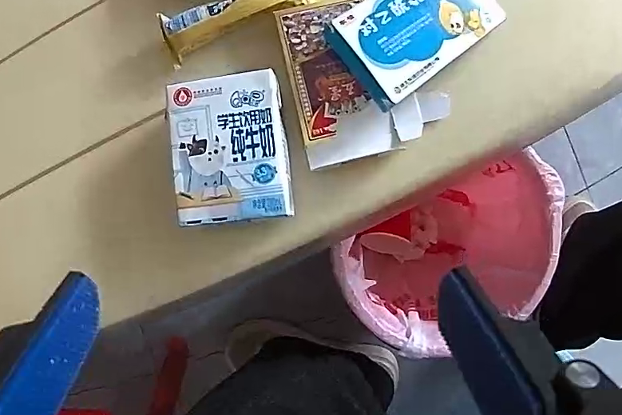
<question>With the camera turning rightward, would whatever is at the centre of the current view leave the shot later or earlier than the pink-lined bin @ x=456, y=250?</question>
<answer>Earlier</answer>
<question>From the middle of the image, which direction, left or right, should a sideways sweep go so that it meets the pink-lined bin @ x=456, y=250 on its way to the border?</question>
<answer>Right</answer>
